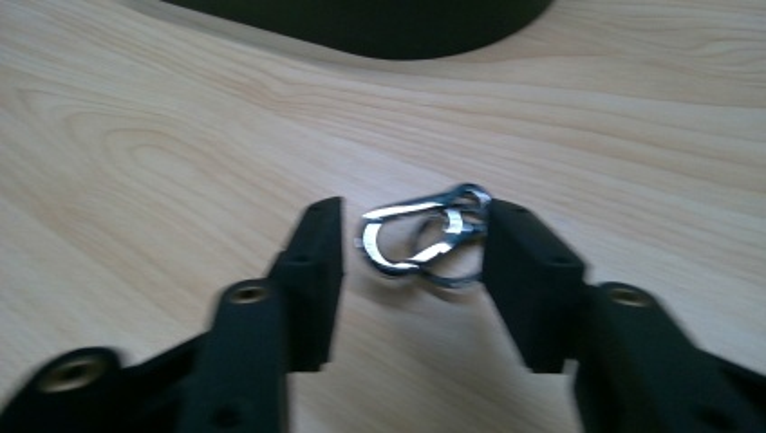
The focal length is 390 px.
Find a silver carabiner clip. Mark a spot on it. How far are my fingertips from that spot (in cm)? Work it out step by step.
Where the fingertips would meet: pixel (413, 239), depth: about 11.2 cm
Silver carabiner clip: pixel (467, 199), depth: about 12.3 cm
Ahead = object depth - fingertip depth = 12.3 - 11.2 = 1.1 cm
Right of the fingertips: about 1.8 cm
Down from the fingertips: about -1.2 cm
Total distance = sqrt(ahead^2 + right^2 + down^2) = sqrt(1.1^2 + 1.8^2 + (-1.2)^2) = 2.4 cm
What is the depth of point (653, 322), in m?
0.061
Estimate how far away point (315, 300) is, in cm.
7.3
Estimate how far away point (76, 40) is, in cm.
23.0
